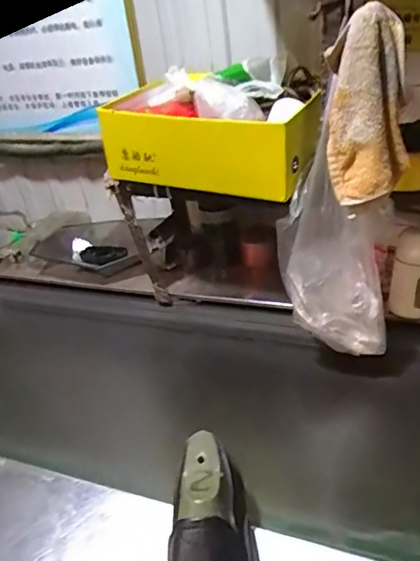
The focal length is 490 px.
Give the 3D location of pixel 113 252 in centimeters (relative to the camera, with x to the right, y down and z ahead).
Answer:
(-23.2, -6.8, 119.4)

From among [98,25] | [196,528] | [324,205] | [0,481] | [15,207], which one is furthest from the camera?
[15,207]

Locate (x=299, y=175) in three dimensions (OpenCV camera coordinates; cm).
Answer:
(13.5, -15.9, 75.2)

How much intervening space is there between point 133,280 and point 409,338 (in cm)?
60.5

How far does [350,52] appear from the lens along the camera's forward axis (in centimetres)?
60.1

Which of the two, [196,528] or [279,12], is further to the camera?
[279,12]

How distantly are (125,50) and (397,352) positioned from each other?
103.4 cm

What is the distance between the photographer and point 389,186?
2.086 ft

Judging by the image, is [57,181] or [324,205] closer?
[324,205]

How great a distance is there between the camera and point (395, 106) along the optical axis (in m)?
0.618

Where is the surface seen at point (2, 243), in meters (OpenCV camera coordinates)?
(-0.576, -0.102, 1.380)

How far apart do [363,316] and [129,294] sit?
1.827 feet

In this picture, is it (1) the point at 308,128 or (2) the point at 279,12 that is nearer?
(1) the point at 308,128

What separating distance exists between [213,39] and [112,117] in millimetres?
349

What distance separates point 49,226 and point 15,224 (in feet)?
0.565

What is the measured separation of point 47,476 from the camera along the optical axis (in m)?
0.636

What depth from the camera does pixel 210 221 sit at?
1119 millimetres

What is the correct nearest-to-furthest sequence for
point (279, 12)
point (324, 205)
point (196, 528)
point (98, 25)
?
point (196, 528) → point (324, 205) → point (279, 12) → point (98, 25)

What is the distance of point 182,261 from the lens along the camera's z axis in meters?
1.136

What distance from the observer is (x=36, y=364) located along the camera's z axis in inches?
45.60

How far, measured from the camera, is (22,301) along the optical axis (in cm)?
113.2

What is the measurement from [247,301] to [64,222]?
1.917ft

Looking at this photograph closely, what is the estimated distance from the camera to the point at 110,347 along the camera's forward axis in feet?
3.584
